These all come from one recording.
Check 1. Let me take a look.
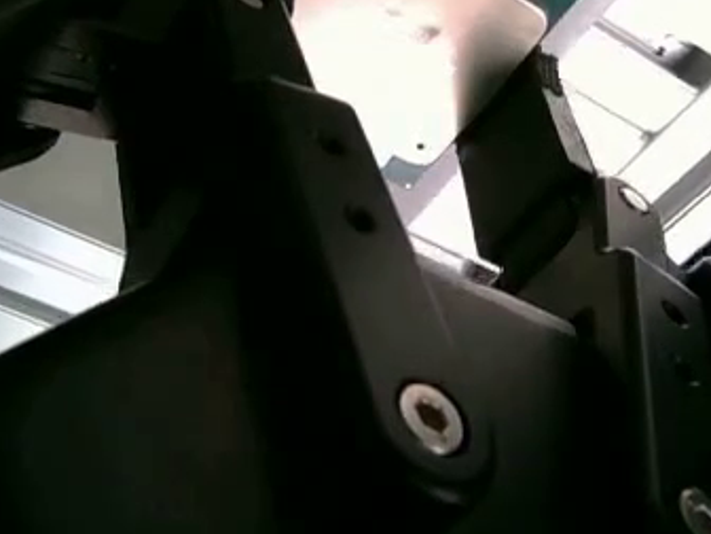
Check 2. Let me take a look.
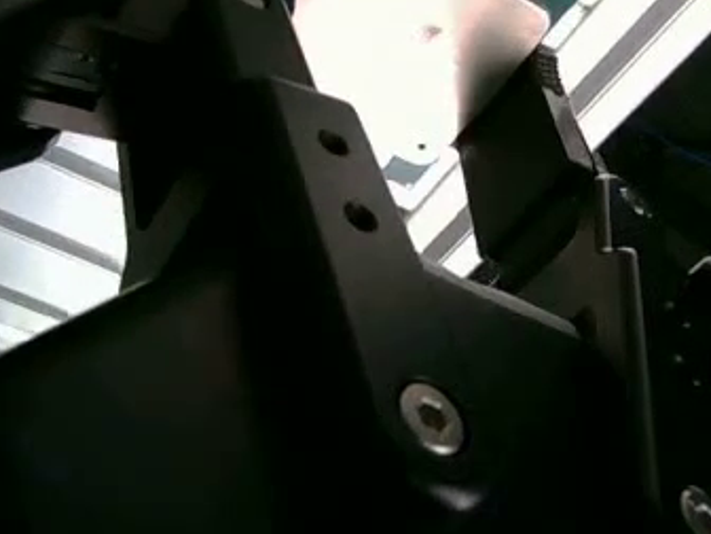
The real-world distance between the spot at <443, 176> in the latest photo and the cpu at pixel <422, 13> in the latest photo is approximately 16 centimetres.
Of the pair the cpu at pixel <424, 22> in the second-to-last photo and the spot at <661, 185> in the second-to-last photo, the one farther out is the spot at <661, 185> in the second-to-last photo.
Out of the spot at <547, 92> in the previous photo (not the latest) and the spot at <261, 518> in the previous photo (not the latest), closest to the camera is the spot at <261, 518> in the previous photo (not the latest).
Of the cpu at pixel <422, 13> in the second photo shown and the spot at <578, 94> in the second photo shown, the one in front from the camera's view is the cpu at pixel <422, 13> in the second photo shown.
